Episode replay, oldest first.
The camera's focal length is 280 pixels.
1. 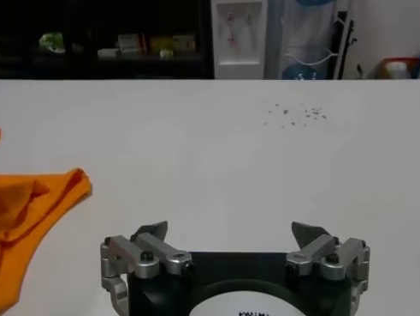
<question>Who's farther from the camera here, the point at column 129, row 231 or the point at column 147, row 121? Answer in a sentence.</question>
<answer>I think the point at column 147, row 121.</answer>
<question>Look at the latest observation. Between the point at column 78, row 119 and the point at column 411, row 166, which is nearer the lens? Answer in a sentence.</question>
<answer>I'd say the point at column 411, row 166.</answer>
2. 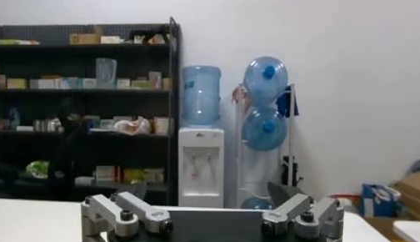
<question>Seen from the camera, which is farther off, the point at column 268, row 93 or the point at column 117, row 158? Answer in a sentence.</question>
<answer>The farther one is the point at column 117, row 158.</answer>
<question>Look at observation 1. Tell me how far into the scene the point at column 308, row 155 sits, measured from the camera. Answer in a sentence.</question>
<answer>It's roughly 0.427 meters from the lens.</answer>
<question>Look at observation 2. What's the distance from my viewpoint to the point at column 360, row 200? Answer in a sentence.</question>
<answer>I'd say 2.069 meters.</answer>
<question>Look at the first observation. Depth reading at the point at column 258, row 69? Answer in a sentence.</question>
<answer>The depth is 1.646 meters.</answer>
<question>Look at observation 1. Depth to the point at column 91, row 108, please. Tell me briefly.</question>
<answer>Looks like 0.584 meters.</answer>
